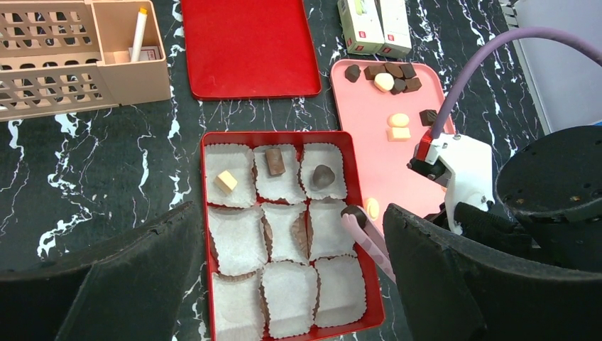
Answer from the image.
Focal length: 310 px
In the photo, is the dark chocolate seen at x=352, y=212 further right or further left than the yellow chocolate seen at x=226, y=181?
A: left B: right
B
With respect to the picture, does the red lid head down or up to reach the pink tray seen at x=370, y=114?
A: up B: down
B
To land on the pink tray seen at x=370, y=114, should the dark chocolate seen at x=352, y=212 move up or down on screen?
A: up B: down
A
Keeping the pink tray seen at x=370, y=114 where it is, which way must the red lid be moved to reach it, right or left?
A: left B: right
B
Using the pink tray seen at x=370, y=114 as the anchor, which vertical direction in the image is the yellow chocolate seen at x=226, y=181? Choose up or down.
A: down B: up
A
